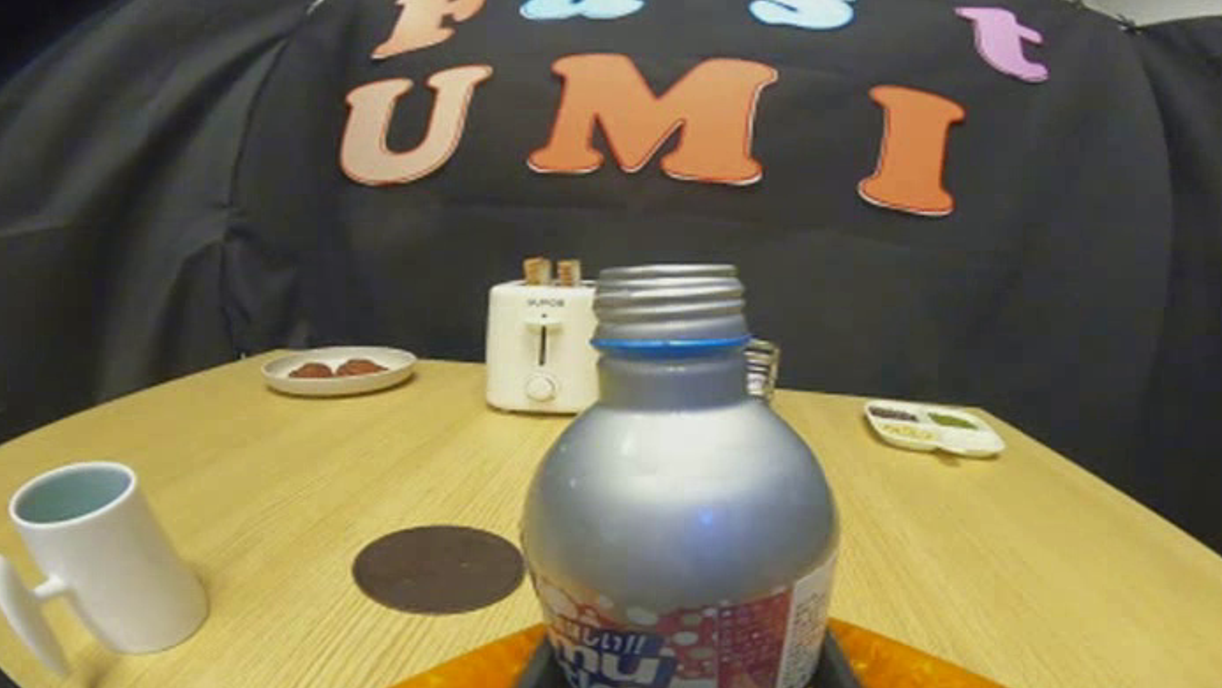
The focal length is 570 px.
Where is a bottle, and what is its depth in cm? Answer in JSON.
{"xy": [678, 530], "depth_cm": 9.8}
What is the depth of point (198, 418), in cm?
48.2
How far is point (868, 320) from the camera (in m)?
0.906
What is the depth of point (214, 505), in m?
0.319
